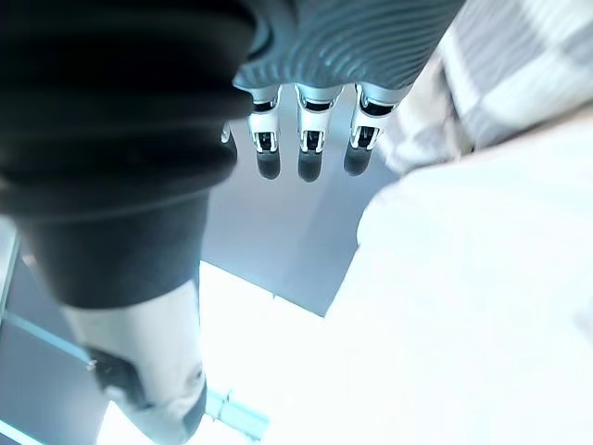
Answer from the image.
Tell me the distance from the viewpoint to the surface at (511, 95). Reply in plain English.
The camera is 20.2 cm from the surface at (511, 95).
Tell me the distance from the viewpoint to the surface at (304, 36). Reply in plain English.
The camera is 6.6 cm from the surface at (304, 36).
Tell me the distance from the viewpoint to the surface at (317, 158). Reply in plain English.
The camera is 18.9 cm from the surface at (317, 158).
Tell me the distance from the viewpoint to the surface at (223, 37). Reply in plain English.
The camera is 5.3 cm from the surface at (223, 37).
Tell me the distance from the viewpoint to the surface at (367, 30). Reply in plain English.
The camera is 6.7 cm from the surface at (367, 30).
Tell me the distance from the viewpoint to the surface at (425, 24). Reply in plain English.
The camera is 6.9 cm from the surface at (425, 24).
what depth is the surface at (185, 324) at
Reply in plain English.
Around 7.3 cm.
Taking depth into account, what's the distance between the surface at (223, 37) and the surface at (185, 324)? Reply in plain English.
I get 6.6 cm.
